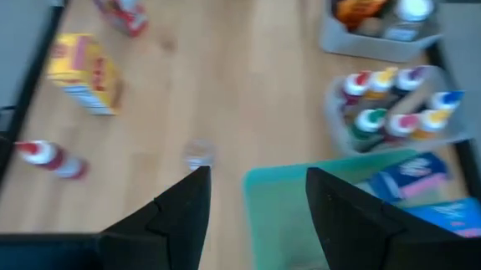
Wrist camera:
The gripper's remaining advance to be level with the green tray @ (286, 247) is 20.7 centimetres.
To line the gripper up with the green tray, it needs to move 6.0 centimetres right.
